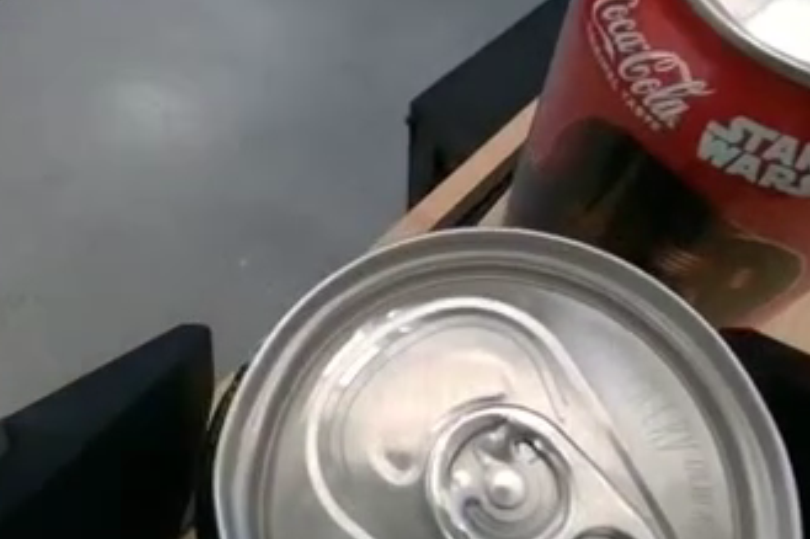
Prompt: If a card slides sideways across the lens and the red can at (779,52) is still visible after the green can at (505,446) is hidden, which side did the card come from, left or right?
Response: left

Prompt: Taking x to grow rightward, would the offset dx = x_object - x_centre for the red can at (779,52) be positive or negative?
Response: positive

